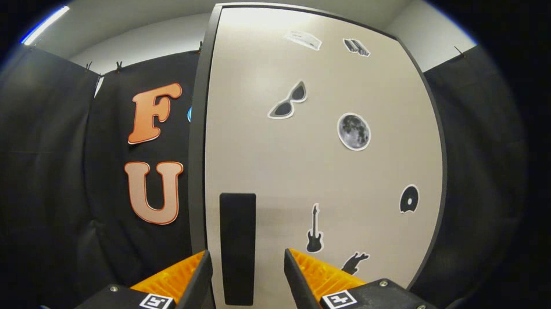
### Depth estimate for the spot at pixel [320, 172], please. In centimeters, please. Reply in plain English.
The estimated depth of the spot at pixel [320, 172] from the camera is 16.3 cm.

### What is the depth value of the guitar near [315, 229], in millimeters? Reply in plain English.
Relative to the camera, the guitar near [315, 229] sits at a depth of 155 mm.

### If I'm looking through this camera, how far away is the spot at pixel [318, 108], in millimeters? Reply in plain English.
The range from the camera to the spot at pixel [318, 108] is 172 mm.

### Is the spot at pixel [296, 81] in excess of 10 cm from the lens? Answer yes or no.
yes

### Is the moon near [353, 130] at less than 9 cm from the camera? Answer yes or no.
no

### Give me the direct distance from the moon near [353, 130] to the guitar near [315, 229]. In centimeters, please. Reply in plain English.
The vector from the moon near [353, 130] to the guitar near [315, 229] has a length of 11.1 cm.

